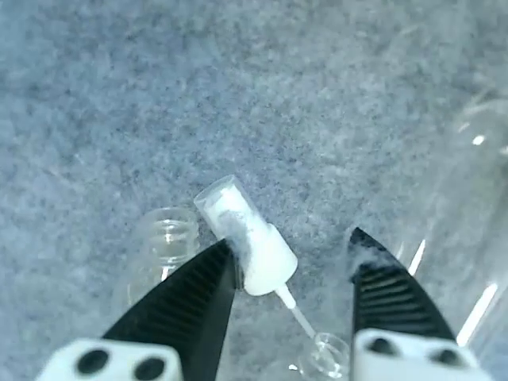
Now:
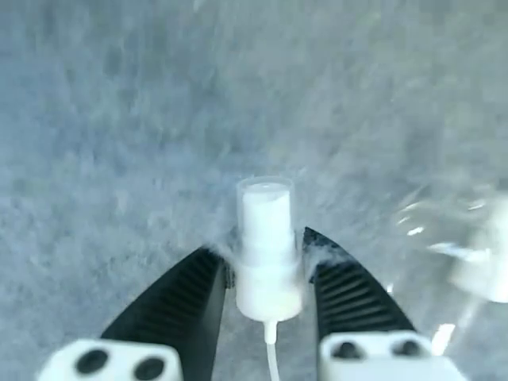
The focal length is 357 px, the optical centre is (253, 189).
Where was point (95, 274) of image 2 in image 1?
[123, 183]
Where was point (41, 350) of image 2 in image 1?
[70, 262]
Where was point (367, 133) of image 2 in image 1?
[426, 24]
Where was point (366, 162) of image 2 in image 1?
[423, 60]
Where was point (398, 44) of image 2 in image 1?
out of view
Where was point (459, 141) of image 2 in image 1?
out of view
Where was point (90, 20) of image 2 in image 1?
out of view
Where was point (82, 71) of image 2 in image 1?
out of view
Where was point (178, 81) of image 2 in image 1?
out of view
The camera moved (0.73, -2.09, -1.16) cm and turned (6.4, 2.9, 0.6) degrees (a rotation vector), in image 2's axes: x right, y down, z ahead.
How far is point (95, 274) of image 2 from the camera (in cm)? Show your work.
Match in image 1: (123, 183)
Lens distortion: small
With the camera's turn undone = (123, 183) rotated by (-6.4, -2.9, -0.6) degrees = (102, 225)
Disparity in y = 225 - 274 = -49 px
Pixels from centre = 225 - 189 = 36 px
Depth = (focal length * move down - pixels from centre * move ahead) / disparity = (357 * (-2.09) - 36 * (-1.16)) / (-49) = (-746.13 - (-41.76)) / (-49) = -704.37 / (-49) = 14.4 cm
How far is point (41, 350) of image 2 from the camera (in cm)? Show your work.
Match in image 1: (70, 262)
Lens distortion: small
With the camera's turn undone = (70, 262) rotated by (-6.4, -2.9, -0.6) degrees = (41, 310)
Disparity in y = 310 - 350 = -40 px
Pixels from centre = 310 - 189 = 121 px
Depth = (focal length * move down - pixels from centre * move ahead) / disparity = (357 * (-2.09) - 121 * (-1.16)) / (-40) = (-746.13 - (-140.36)) / (-40) = -605.77 / (-40) = 15.1 cm
